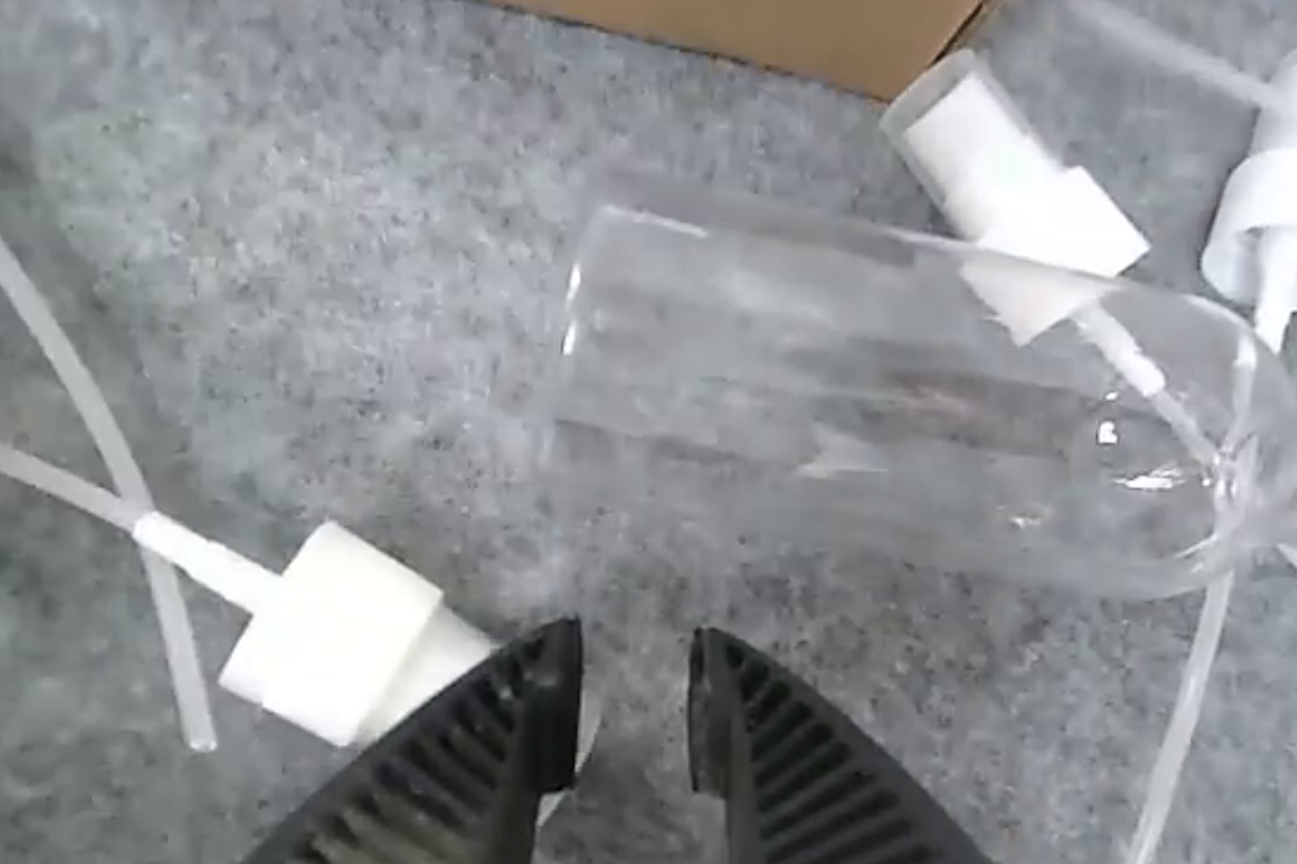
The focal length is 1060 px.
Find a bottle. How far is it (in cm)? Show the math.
Location: (950, 405)
Endpoints: (945, 565), (1007, 259)
Span in the image = √((1007 - 945)² + (565 - 259)²) = 312 px
Actual span ≈ 4.7 cm
Distance = focal length × actual span / span in the image = 1060 × 4.7 / 312 = 16.0 cm
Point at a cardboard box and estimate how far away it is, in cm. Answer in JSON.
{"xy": [850, 3], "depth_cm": 14.7}
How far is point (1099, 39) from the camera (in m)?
0.181
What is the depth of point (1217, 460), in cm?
17.1
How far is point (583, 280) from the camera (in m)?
0.155
